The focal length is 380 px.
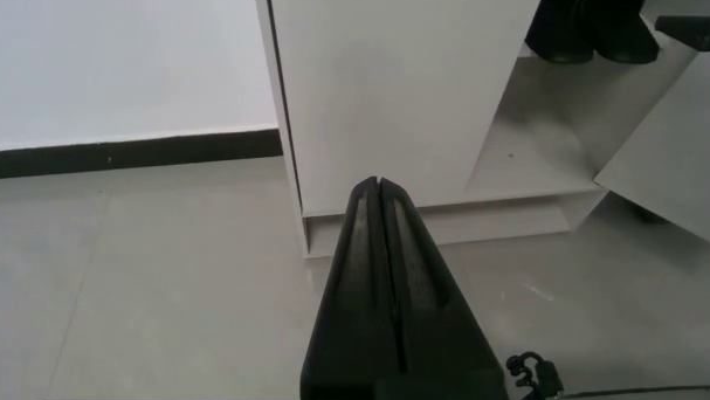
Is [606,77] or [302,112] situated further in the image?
[606,77]

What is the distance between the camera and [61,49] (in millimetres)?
488

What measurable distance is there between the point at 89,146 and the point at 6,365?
317 mm

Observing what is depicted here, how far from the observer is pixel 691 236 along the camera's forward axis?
60.3 centimetres

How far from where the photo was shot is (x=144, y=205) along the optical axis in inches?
23.37

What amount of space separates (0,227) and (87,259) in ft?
0.516

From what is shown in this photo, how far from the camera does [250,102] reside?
58.3 cm

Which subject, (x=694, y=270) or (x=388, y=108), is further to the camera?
(x=694, y=270)

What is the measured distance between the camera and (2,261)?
53.3 cm

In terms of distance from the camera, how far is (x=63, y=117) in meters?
0.554

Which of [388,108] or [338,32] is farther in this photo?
[388,108]

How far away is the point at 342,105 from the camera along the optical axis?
355 mm

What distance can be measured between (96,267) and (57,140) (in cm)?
21.3

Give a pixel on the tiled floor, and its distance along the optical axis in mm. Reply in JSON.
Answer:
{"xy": [149, 296], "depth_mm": 510}

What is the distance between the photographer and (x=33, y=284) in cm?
51.5

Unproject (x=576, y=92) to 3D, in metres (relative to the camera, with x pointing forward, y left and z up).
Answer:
(0.521, -0.297, 0.144)

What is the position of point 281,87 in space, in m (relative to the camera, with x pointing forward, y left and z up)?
(0.327, 0.063, 0.096)

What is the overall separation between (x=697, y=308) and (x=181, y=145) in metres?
0.793
